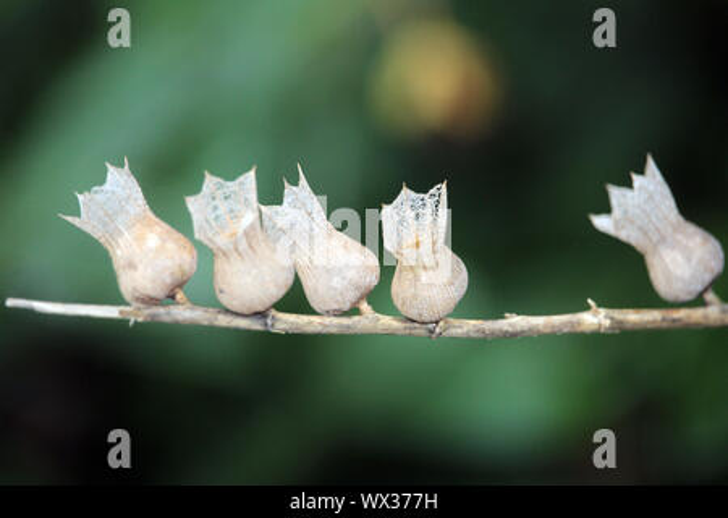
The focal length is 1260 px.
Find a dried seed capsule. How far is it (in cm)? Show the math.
Pixel: (321, 251)
Edges: (283, 193), (363, 309)
Apparent size = √((363 − 283)² + (309 − 193)²) = 141 px
True size ≈ 2.4 cm
Distance from the camera = focal length × true size ÷ apparent size = 1260 × 2.4 ÷ 141 = 21.4 cm
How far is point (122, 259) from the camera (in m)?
0.215
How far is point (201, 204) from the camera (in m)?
0.211
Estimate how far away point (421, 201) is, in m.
0.211
